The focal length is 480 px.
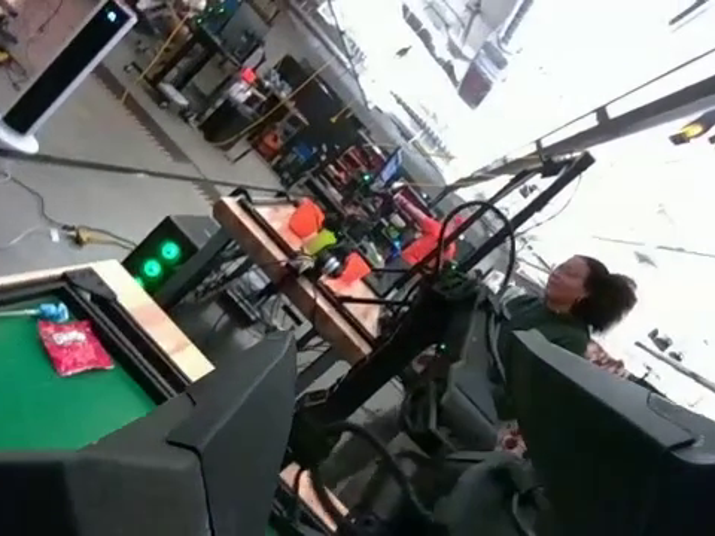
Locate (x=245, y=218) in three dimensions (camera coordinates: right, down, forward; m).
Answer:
(-0.407, -0.180, 1.756)

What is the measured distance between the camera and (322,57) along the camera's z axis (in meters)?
5.181

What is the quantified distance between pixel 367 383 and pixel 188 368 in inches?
11.98

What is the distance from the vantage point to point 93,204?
109.95 inches

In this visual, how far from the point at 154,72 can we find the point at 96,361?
5511 mm

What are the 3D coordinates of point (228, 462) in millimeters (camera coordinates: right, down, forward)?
(-18, 27, 66)

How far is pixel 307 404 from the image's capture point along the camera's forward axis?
0.639 metres

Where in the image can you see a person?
(584, 291)

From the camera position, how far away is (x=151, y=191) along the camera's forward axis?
141.87 inches

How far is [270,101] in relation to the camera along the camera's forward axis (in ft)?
17.621

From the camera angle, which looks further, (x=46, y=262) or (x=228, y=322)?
(x=228, y=322)

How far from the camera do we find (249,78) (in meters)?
5.293

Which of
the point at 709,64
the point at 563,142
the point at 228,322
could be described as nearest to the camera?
the point at 709,64

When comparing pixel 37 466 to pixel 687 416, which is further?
pixel 687 416

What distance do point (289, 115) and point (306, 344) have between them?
10.816 ft

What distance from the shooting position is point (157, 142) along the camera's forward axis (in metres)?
4.547

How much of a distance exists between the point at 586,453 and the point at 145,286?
2.337 metres

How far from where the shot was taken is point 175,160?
180.27 inches
